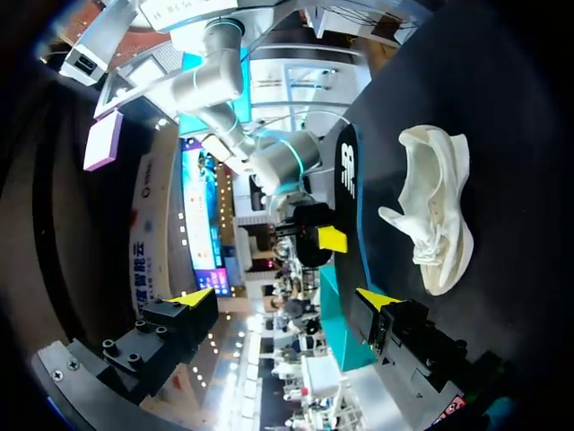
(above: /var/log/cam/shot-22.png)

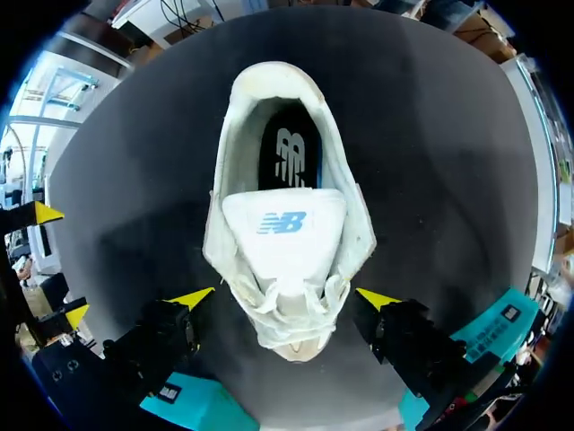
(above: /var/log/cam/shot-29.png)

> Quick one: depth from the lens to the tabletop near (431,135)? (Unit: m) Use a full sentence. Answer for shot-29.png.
The distance between the lens and the tabletop near (431,135) is 0.18 meters.
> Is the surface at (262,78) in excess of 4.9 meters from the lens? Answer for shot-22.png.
nope
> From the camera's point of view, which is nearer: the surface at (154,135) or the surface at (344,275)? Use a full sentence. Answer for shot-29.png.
Of the surface at (154,135) and the surface at (344,275), nearest the camera position is the surface at (344,275).
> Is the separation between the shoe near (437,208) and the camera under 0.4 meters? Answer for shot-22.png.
yep
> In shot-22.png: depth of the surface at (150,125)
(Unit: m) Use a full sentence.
The estimated depth of the surface at (150,125) from the camera is 4.17 meters.
